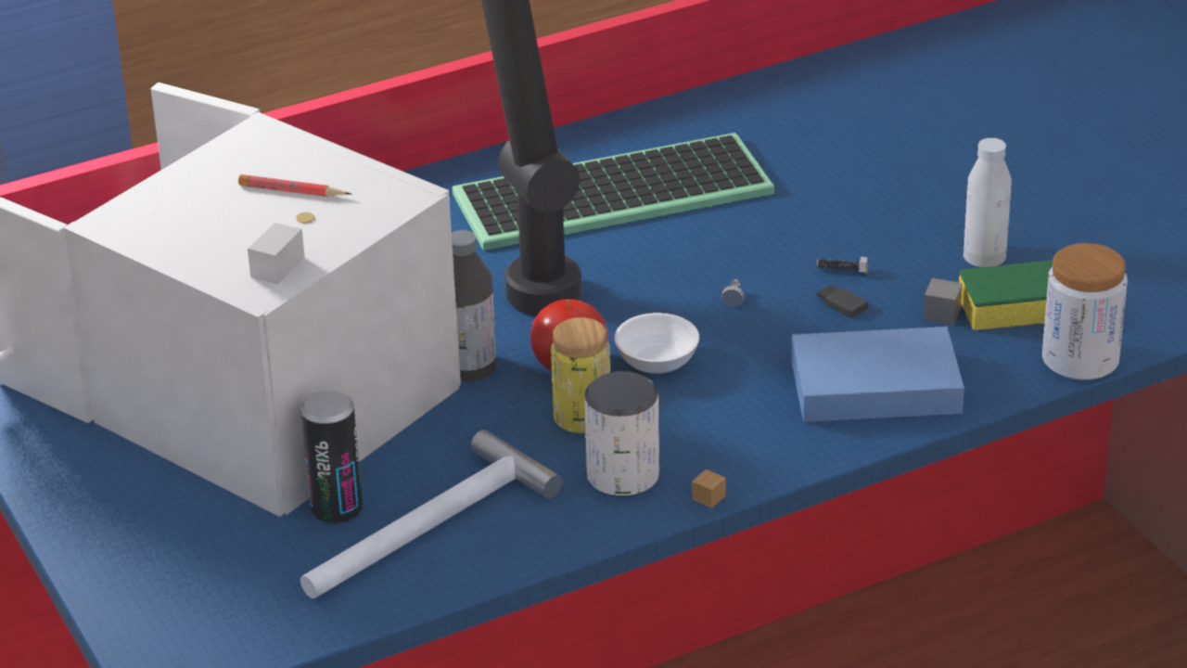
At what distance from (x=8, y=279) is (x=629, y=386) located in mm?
665

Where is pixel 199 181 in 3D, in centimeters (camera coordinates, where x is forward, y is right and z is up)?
(295.0, -40.8, 15.8)

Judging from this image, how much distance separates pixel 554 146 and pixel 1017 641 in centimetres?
138.5

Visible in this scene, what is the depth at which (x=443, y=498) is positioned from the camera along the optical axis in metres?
2.860

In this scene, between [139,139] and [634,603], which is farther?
[139,139]

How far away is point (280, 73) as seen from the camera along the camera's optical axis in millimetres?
5516

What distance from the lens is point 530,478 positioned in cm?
289.3

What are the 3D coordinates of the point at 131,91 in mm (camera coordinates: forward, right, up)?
(5474, -889, 466)

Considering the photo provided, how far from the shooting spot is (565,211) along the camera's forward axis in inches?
130.35

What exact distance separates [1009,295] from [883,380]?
21.3cm

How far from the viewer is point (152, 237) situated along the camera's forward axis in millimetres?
2865

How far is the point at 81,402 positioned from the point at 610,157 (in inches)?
29.56

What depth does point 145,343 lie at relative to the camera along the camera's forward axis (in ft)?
9.479

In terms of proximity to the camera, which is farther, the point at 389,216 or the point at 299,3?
the point at 299,3

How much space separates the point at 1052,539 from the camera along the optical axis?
4.295m

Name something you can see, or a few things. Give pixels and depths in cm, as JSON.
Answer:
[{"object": "jar", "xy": [577, 368], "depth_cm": 293.1}, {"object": "bottle", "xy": [988, 206], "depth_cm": 318.0}]

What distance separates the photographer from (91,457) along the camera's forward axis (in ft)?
9.749

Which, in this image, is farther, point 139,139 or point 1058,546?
point 139,139
